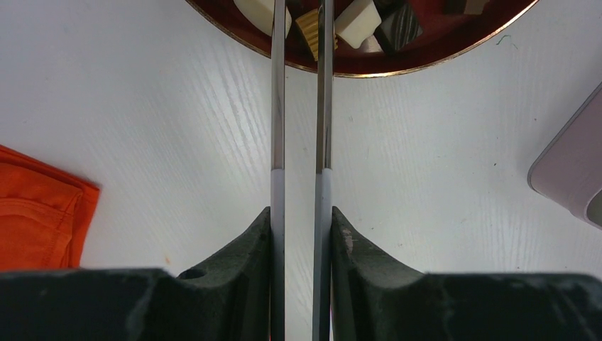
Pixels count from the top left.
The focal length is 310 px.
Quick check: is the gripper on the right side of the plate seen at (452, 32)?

No

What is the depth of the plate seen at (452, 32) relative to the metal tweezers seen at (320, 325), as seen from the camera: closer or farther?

Farther

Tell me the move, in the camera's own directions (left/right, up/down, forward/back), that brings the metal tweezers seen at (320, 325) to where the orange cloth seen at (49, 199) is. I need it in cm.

Left: 19.4 centimetres / up: 3.4 centimetres / forward: 11.6 centimetres

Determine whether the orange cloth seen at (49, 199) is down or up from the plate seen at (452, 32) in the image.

Down

